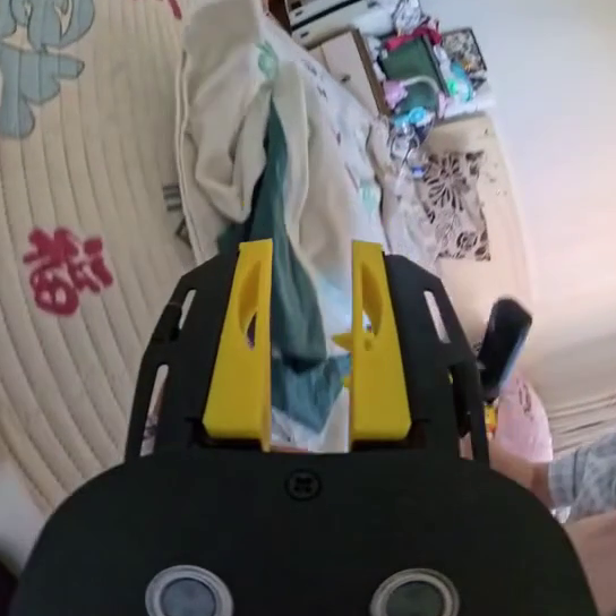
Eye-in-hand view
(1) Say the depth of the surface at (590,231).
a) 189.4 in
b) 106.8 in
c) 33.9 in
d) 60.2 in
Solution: d)
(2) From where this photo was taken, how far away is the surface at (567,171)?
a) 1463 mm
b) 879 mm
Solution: a)
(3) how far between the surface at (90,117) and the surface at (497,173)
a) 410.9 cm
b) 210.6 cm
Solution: b)
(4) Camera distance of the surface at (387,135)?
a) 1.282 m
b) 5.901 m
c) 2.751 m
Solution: a)
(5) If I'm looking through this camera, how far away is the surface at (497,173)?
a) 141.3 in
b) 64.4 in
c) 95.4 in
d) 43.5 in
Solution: b)
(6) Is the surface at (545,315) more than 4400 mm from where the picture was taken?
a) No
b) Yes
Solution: a)
